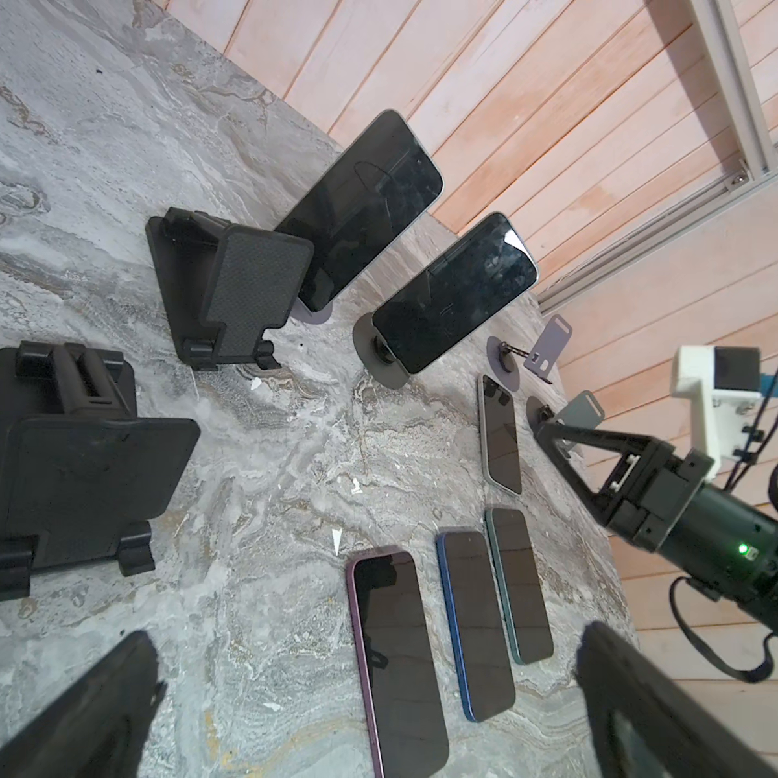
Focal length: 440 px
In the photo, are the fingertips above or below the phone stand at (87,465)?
below
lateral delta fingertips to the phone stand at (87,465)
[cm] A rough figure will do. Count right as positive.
-11
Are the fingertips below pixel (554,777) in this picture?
no
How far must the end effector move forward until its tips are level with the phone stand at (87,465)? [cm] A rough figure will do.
9
